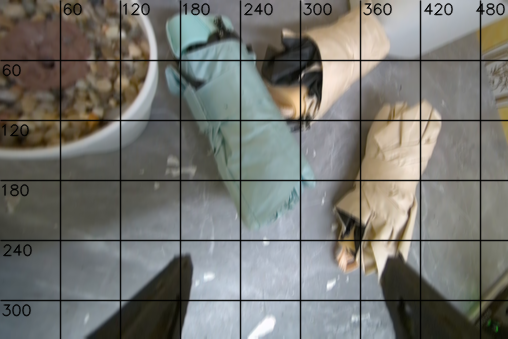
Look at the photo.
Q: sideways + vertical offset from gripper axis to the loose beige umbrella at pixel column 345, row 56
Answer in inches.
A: right 2.3, up 2.5
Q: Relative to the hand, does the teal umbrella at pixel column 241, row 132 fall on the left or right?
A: left
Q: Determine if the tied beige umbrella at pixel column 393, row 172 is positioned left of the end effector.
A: no
